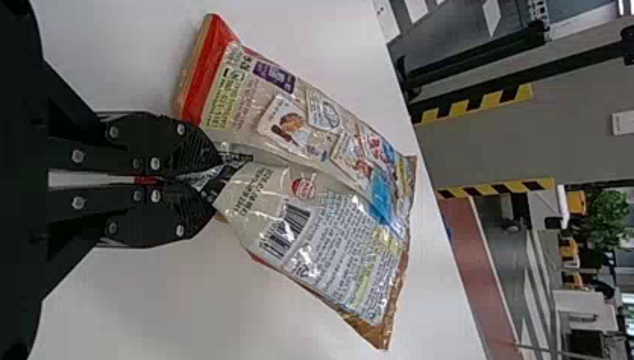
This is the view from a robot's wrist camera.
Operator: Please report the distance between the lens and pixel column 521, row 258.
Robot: about 507.8 centimeters
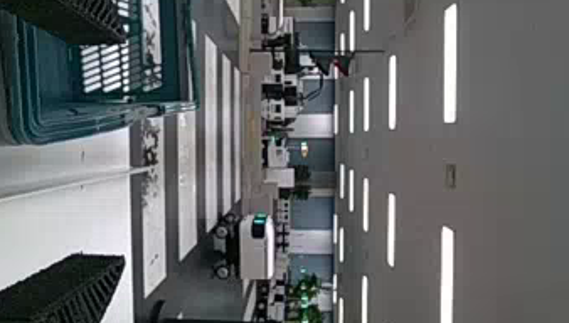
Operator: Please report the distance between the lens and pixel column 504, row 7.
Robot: about 304.9 centimeters
